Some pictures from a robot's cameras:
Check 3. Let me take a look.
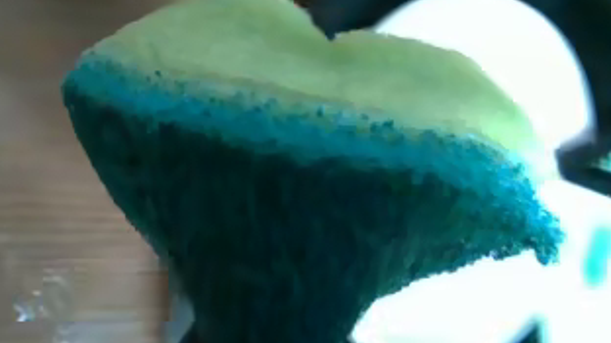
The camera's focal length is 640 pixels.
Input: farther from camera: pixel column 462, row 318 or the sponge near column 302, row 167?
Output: pixel column 462, row 318
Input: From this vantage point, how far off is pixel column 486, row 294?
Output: approx. 34.1 centimeters
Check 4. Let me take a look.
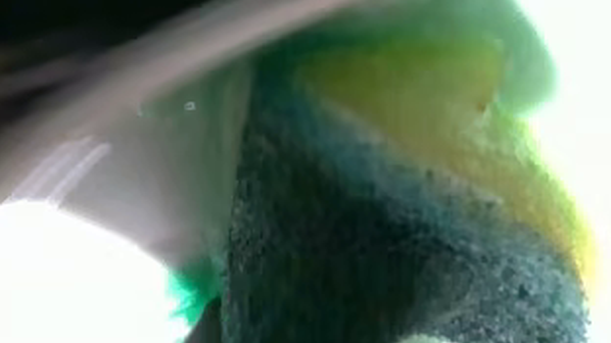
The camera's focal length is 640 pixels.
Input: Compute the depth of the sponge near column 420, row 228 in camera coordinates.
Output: approx. 7.0 centimeters
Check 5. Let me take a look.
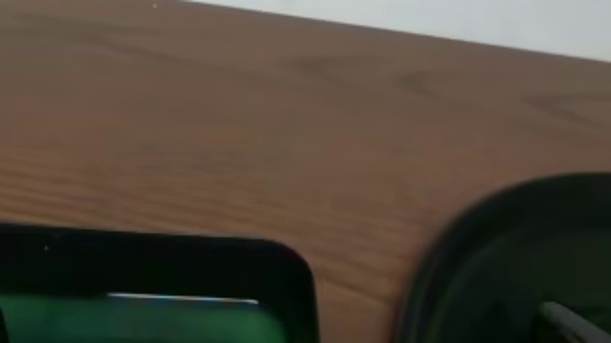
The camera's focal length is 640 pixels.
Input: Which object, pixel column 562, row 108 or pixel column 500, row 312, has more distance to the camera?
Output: pixel column 562, row 108
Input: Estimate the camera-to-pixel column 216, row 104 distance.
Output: approx. 46.6 centimeters
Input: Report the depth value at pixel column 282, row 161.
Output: approx. 42.1 centimeters
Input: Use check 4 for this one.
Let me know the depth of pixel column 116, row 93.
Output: approx. 7.6 centimeters
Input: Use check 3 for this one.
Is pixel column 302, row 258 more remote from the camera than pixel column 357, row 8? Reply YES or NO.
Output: NO
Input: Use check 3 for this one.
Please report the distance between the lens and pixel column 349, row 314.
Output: approx. 7.4 centimeters
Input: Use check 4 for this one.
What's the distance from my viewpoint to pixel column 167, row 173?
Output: approx. 8.6 centimeters
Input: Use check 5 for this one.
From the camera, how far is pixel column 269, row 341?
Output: approx. 30.3 centimeters
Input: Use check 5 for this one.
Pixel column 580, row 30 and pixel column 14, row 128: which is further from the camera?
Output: pixel column 580, row 30
